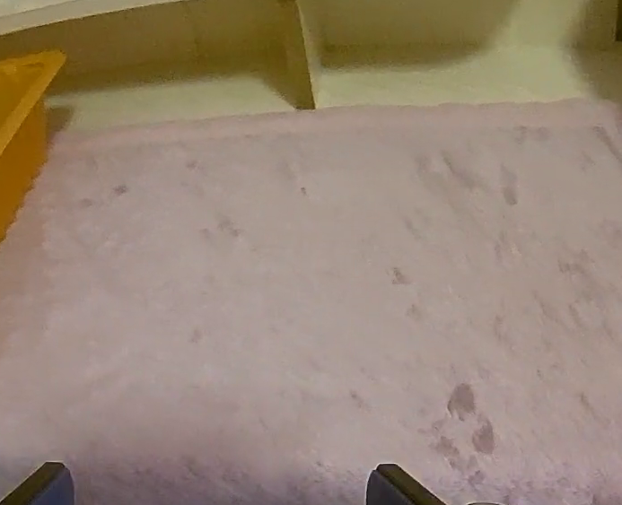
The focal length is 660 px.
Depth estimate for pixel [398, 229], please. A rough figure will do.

0.34 m

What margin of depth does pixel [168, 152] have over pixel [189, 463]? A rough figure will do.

0.16 m

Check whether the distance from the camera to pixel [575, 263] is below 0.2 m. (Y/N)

N

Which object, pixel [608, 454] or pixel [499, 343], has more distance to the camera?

pixel [499, 343]

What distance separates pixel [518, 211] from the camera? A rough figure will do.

0.34 m

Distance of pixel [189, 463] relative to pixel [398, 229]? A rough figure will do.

0.16 m

